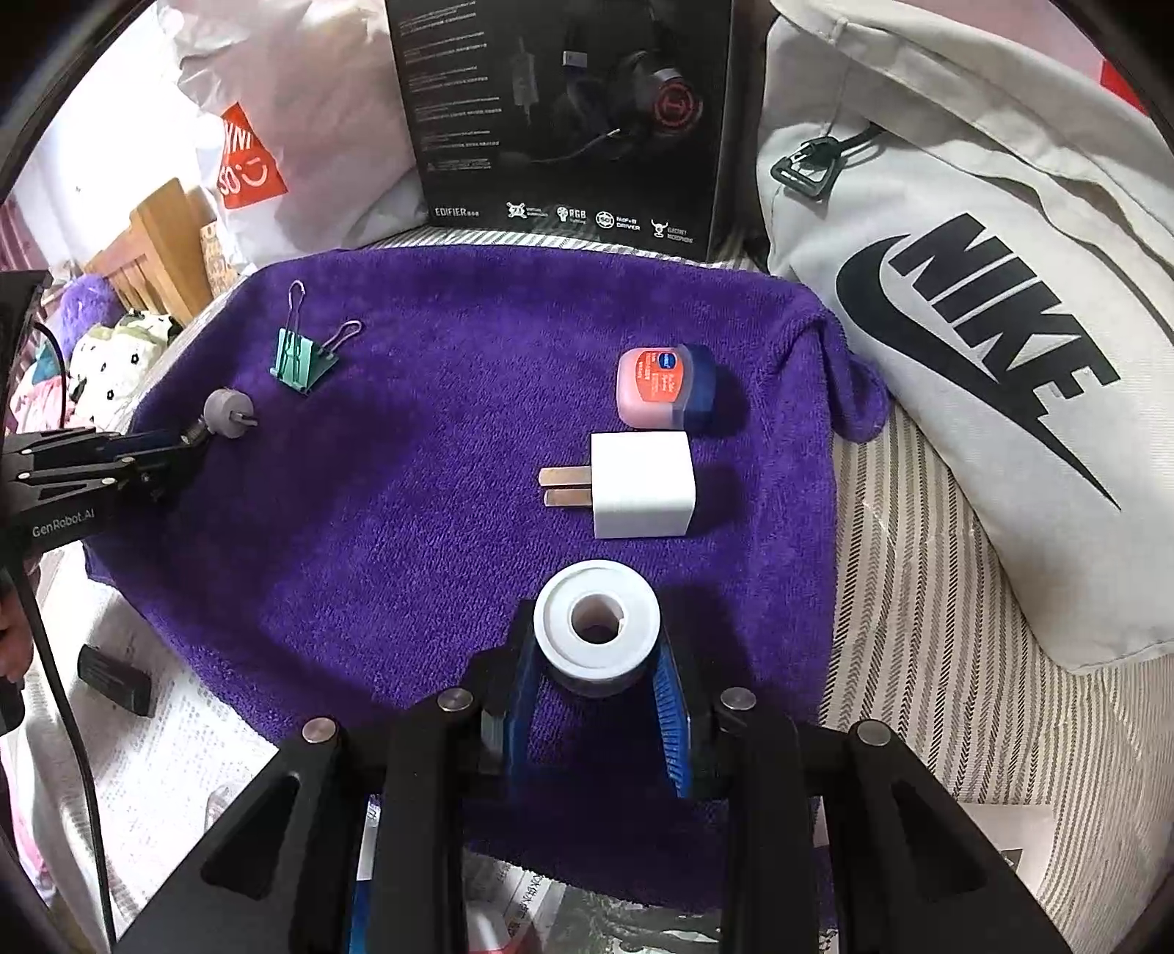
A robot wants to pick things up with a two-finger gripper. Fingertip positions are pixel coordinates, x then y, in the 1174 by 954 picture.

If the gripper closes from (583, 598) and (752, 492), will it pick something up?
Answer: No

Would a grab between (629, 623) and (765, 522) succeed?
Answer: No

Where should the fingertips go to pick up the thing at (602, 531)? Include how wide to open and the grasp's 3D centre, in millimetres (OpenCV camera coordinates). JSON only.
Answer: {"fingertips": [[558, 505], [715, 505]], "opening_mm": 50, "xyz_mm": [13, 2, 141]}

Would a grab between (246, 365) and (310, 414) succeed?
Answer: No

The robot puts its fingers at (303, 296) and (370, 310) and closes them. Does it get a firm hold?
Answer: No

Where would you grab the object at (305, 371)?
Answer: [[259, 356], [353, 371]]

